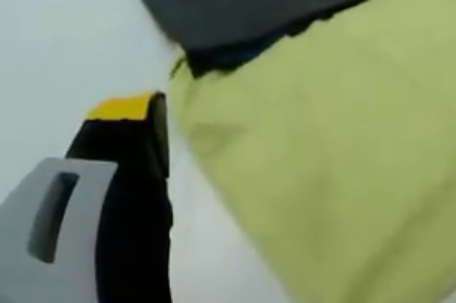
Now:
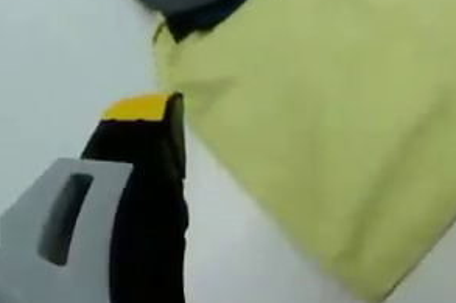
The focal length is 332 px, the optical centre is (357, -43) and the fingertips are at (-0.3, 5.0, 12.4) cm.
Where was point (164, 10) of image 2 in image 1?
[184, 43]
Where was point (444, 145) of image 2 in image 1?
[454, 214]
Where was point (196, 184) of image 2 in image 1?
[198, 223]
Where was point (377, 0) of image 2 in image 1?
[404, 61]
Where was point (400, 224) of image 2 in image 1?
[403, 283]
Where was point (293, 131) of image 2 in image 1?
[304, 186]
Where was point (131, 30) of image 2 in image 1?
[148, 59]
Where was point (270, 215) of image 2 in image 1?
[268, 262]
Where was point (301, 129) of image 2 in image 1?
[310, 184]
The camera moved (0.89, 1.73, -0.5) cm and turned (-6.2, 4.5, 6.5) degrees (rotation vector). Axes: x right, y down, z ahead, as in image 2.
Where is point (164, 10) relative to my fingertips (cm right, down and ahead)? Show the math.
Match in image 1: (184, 43)
Lens distortion: too large to triangulate
Estimated depth ≈ 23.6 cm
Right of the camera ≈ -15.9 cm
Down from the camera ≈ 4.4 cm
From the fingertips = (right, down, depth) − fingertips = (-15.9, 4.4, 23.6) − (-0.3, 5.0, 12.4) = (-15.6, -0.6, 11.2) cm
Between the fingers? no
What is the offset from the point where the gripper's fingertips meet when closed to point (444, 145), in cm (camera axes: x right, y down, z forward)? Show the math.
Match in image 1: (454, 214)
Lens distortion: too large to triangulate
Estimated depth ≈ 17.2 cm
Right of the camera ≈ 5.2 cm
Down from the camera ≈ 11.4 cm
From the fingertips = (right, down, depth) − fingertips = (5.2, 11.4, 17.2) − (-0.3, 5.0, 12.4) = (5.5, 6.4, 4.8) cm
Between the fingers? no
